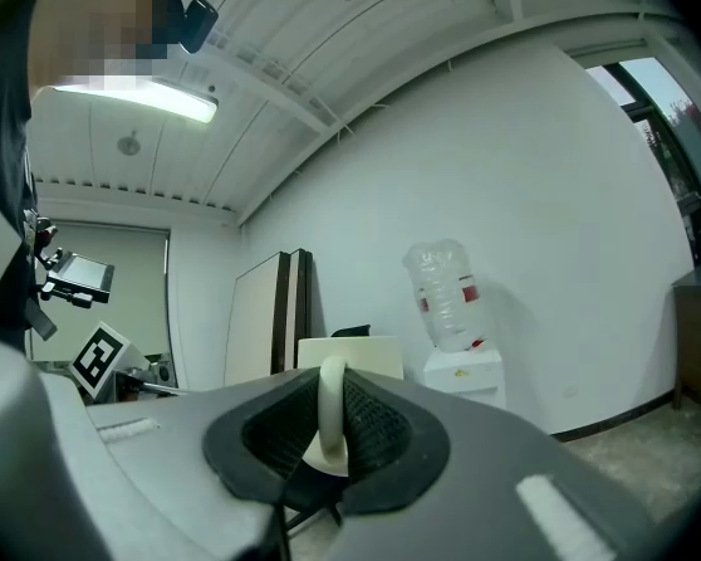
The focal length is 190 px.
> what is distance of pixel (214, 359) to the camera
Approximately 176.5 centimeters
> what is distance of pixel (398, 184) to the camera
Approximately 122.3 centimeters
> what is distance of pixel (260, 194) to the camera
Approximately 200.7 centimeters
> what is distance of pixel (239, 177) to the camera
Approximately 183.3 centimeters
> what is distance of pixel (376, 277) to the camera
Approximately 132.3 centimeters
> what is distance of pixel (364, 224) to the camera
Approximately 138.1 centimeters
